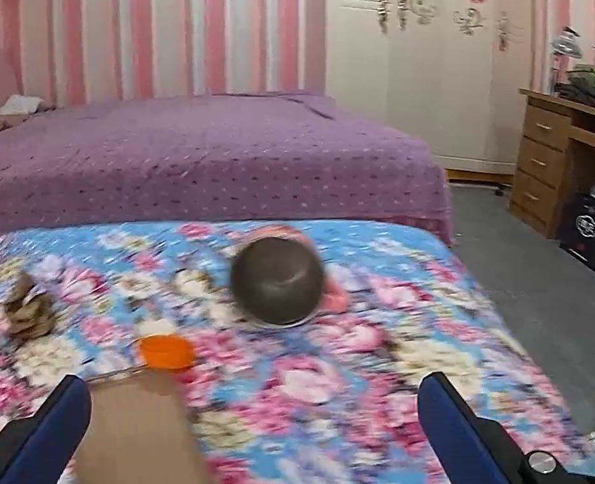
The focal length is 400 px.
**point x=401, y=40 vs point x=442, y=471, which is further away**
Point x=401, y=40.

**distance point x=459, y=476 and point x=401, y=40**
256.9cm.

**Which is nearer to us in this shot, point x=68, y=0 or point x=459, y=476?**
Point x=459, y=476.

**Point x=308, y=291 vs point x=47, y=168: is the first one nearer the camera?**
Yep.

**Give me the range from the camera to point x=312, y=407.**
24.4cm.

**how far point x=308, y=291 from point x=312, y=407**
10.5cm.

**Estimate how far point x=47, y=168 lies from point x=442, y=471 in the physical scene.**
106.4cm.

